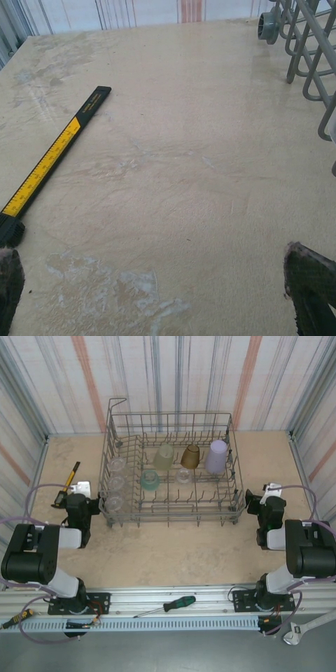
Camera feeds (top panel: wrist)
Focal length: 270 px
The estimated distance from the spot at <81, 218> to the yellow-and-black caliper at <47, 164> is 2 in.
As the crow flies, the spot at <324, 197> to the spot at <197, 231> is 3 in.
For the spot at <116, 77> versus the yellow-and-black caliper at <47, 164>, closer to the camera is the yellow-and-black caliper at <47, 164>.
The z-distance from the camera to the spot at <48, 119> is 10 in.
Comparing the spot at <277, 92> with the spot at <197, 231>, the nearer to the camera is the spot at <197, 231>.
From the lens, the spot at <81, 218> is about 7 in away.
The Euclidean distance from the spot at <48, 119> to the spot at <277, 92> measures 9 in.
